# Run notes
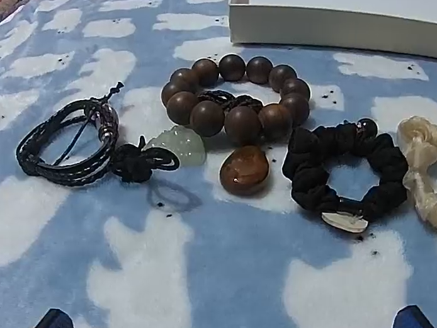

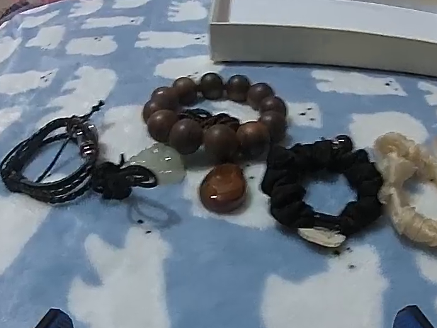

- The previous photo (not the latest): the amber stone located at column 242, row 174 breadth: 2.4 centimetres.
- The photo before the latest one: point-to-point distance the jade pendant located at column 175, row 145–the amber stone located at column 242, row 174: 4.6 centimetres.
